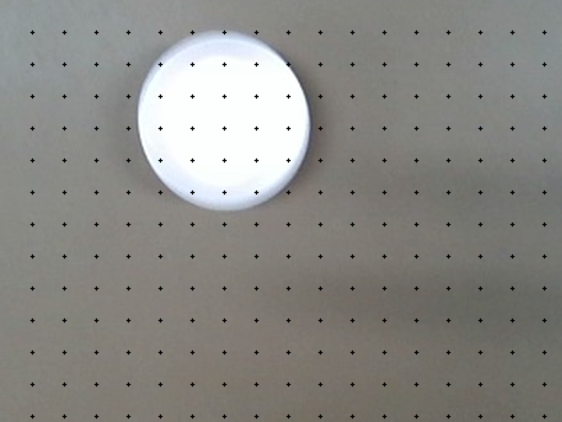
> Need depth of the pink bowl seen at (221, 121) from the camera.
about 52.1 centimeters
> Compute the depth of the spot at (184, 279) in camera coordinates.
about 54.9 centimeters
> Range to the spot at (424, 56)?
about 52.9 centimeters
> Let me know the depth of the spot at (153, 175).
about 53.7 centimeters
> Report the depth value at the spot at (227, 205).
about 51.1 centimeters
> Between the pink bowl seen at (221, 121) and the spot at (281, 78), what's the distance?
about 5.5 centimeters
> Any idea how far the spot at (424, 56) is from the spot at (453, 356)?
about 23.8 centimeters
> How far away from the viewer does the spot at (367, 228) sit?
about 54.8 centimeters
